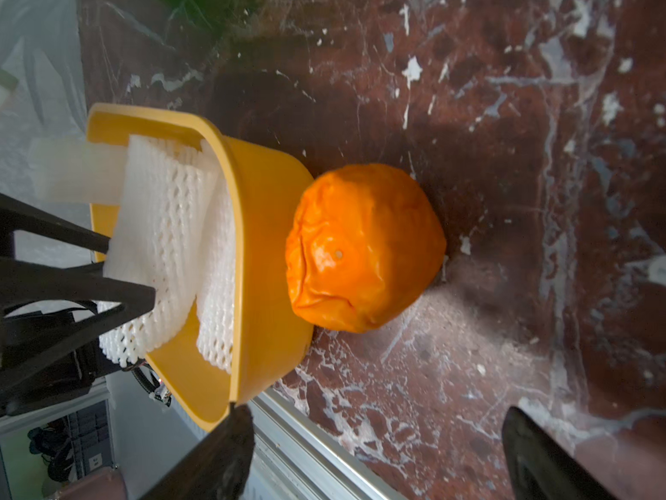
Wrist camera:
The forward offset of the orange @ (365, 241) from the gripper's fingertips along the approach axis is 3.1 cm.
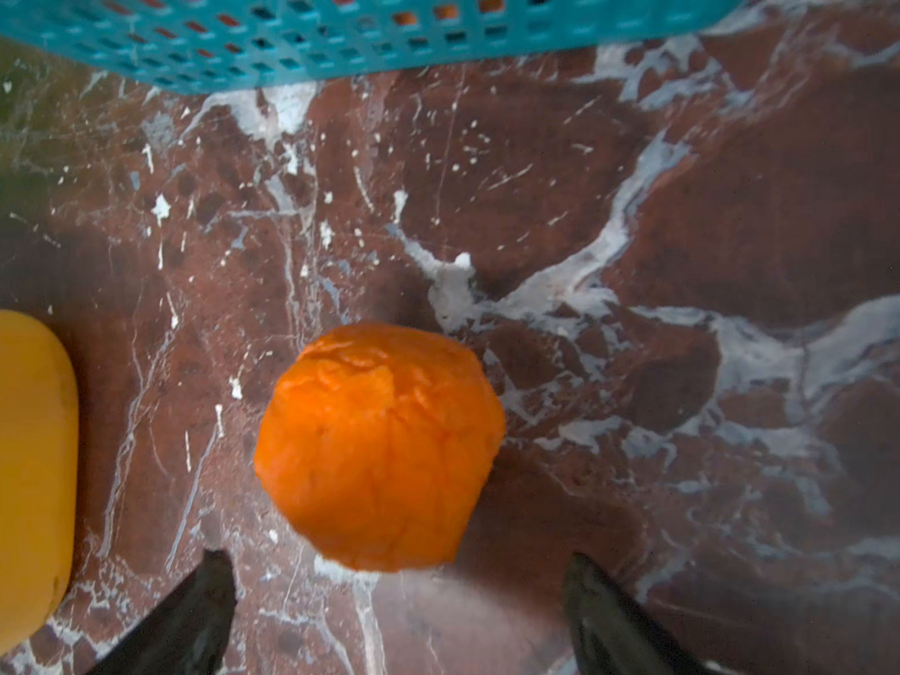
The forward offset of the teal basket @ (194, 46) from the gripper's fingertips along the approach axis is 7.3 cm.
